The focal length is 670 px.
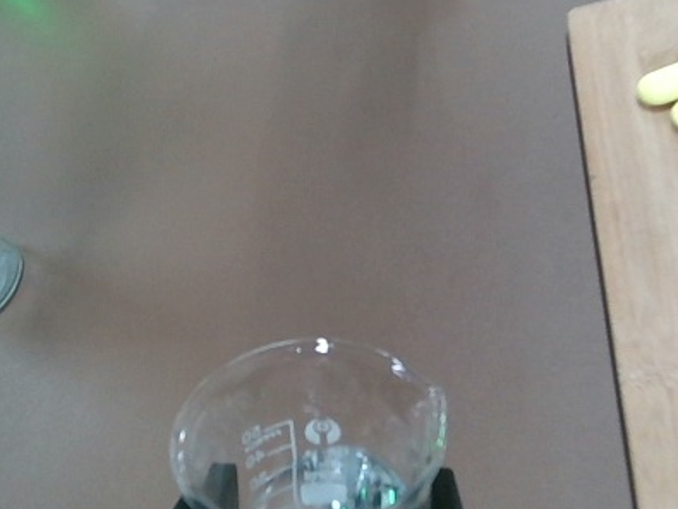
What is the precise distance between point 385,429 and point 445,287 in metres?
0.198

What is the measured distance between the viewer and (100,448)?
404 millimetres

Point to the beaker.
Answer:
[309, 448]

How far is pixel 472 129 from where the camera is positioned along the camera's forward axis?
1.328ft

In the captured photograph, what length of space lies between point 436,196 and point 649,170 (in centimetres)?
11.9

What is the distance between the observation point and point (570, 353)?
31.7 centimetres

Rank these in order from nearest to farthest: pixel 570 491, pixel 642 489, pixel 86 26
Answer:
pixel 642 489
pixel 570 491
pixel 86 26

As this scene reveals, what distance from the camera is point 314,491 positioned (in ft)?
0.510

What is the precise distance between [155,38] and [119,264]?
0.228 m

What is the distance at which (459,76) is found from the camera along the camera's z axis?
16.92 inches

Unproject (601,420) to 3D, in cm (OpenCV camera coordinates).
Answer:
(12.1, 7.6, 29.7)

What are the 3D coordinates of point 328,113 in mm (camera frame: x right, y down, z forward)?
(-7, -97, 460)

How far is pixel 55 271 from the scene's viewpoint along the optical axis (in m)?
0.496

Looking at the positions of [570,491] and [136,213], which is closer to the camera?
[570,491]

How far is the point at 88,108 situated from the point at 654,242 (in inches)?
18.48

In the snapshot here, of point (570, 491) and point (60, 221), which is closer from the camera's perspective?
point (570, 491)

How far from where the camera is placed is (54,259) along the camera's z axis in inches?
19.81

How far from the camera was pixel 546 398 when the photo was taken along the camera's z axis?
1.024 feet
